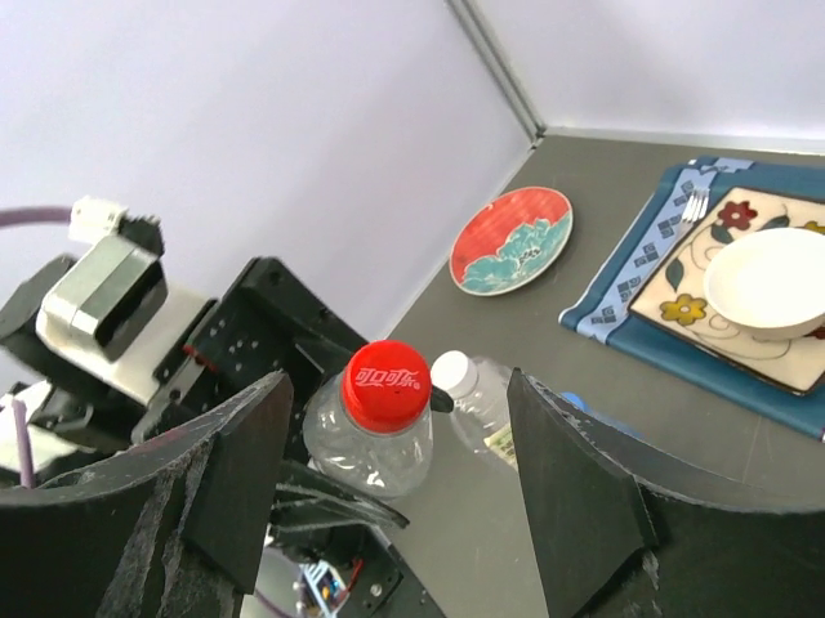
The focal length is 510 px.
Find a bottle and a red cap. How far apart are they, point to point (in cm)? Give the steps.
Bottle: at (368, 424), depth ≈ 17.1 cm
Red cap: at (388, 386), depth ≈ 16.6 cm
Gap in the image plane ≈ 1.5 cm
Depth gap = 17.1 - 16.6 = 0.5 cm
Distance = √(gap in the image plane² + depth gap²) = √(1.5² + 0.5²) = 1.6 cm
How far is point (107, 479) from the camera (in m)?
0.072
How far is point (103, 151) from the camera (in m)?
0.653
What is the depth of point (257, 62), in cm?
71.5
